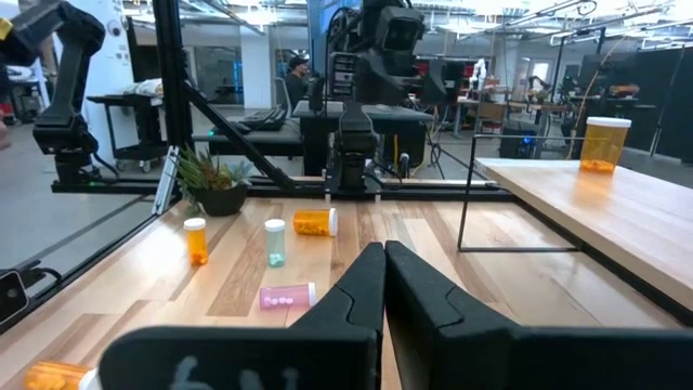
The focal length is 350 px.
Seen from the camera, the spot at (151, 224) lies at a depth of 25in.
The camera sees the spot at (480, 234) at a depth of 25in.
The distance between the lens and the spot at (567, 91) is 162in.
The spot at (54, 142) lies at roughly 28in from the camera.
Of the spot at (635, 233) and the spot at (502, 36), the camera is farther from the spot at (502, 36).
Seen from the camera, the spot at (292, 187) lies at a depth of 32in.
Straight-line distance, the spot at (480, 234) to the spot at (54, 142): 34in.
